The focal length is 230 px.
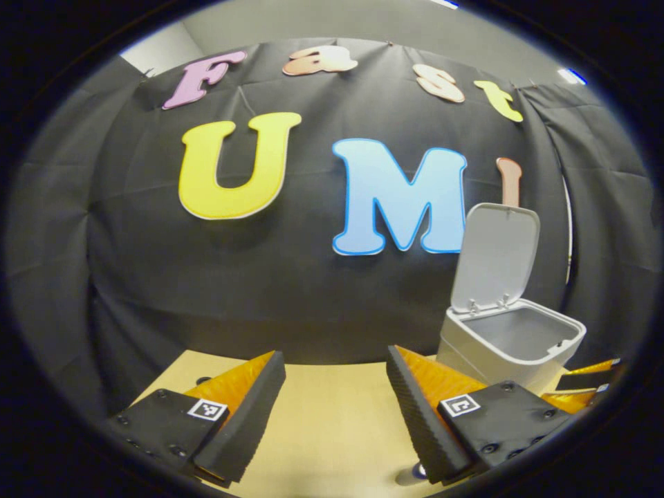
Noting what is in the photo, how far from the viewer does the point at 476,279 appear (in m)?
0.330

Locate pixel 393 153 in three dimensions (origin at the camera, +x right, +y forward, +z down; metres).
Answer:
(0.158, 0.511, -0.284)

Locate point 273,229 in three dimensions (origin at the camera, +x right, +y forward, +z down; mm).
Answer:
(-139, 510, -52)

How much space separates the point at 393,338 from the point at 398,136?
62.5 cm

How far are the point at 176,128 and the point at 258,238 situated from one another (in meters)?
0.516

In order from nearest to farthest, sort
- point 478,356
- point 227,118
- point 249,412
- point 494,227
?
point 249,412, point 478,356, point 494,227, point 227,118

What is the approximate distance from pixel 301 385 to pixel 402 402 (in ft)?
1.617

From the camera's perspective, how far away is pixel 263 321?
0.530 m

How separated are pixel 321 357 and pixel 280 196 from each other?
0.494m

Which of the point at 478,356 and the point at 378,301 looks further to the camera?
the point at 378,301

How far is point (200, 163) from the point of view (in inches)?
18.93

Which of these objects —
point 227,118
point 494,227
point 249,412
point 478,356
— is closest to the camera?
point 249,412

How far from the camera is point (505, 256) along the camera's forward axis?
330mm

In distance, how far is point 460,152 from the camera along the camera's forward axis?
1.711 ft

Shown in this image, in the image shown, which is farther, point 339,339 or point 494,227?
point 339,339

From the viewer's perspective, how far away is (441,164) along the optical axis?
1.673 ft

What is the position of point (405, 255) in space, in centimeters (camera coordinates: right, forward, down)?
(18.0, 51.8, 1.8)

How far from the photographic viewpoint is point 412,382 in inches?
3.43

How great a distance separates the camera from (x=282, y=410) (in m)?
0.360

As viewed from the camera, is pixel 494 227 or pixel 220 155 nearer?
pixel 494 227

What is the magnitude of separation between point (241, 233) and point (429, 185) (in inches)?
19.41

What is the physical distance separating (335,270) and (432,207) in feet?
0.998

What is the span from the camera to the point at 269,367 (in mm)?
112
